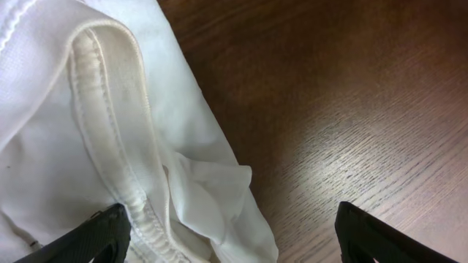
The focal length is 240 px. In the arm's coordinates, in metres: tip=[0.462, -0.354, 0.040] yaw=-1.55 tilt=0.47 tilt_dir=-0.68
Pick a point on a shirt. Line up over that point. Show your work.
Shirt: pixel (88, 131)
Where the gripper would land: (211, 185)
Offset right in the picture ~ -0.058 m
Offset up in the picture ~ 0.031 m
Picture right, in the arm's axes = (cos(yaw), sin(yaw)) = (cos(-1.55), sin(-1.55)) = (0.021, -1.000)
Picture up, in the arm's axes = (-sin(yaw), cos(yaw)) = (1.000, 0.021)
Move = offset right * picture right + offset up * picture up = -0.058 * (0.021, -1.000) + 0.031 * (1.000, 0.021) = (0.030, 0.059) m
Target = tip + move = (0.462, -0.354) + (0.030, 0.059) = (0.492, -0.295) m
Distance to move = sqrt(0.030**2 + 0.059**2) = 0.066 m
Lined up already (within 0.02 m)? 0.066 >= 0.02, so no
